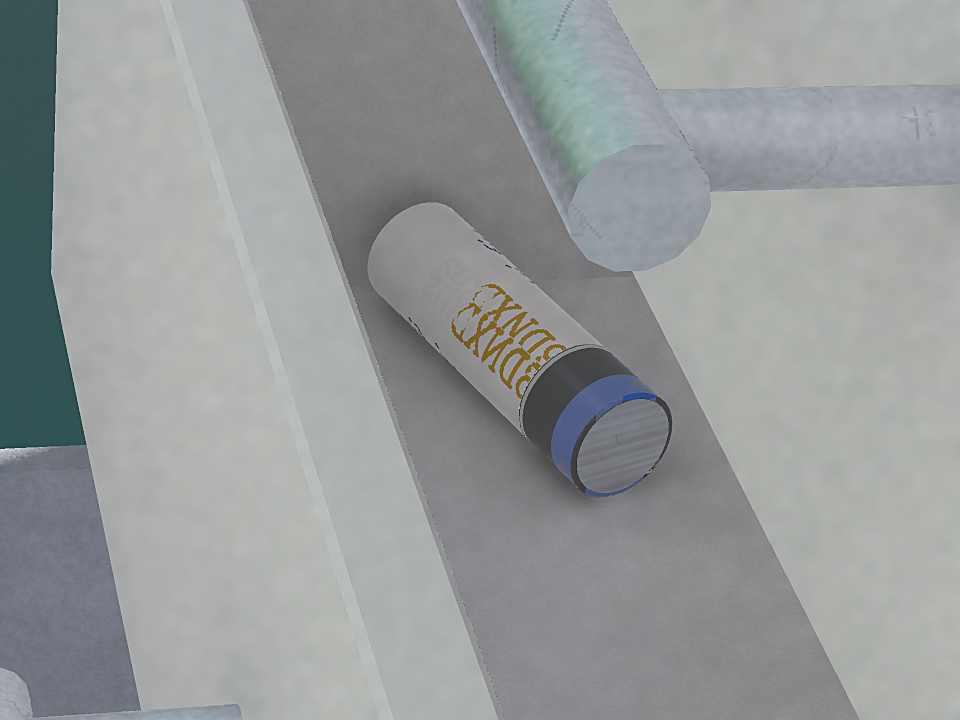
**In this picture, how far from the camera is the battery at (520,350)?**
20 in

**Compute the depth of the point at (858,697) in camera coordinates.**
10 in

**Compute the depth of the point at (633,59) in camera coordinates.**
9 in

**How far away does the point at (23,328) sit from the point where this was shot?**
39 in

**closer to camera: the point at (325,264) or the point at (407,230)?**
the point at (325,264)

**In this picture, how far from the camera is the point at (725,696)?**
19 in

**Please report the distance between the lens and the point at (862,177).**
9 in

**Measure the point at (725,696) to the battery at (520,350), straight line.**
3 in

